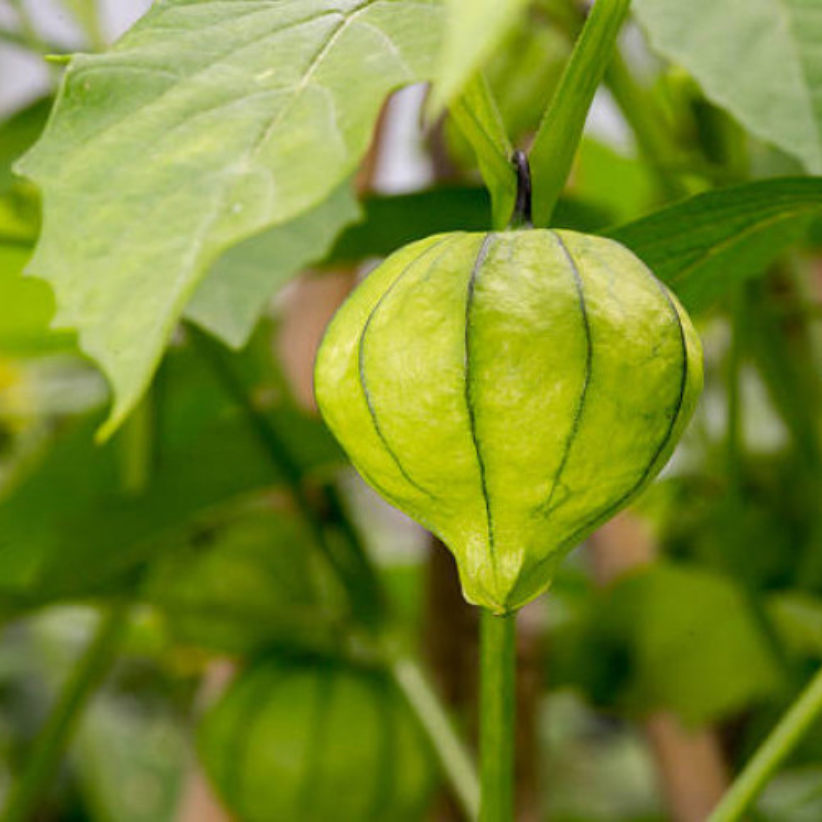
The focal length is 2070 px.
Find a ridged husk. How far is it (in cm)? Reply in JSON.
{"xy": [510, 395], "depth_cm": 22.5}
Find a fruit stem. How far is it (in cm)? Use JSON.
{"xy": [521, 193], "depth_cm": 23.9}
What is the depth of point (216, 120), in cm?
22.4
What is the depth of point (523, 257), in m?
0.230
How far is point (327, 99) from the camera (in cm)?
22.4
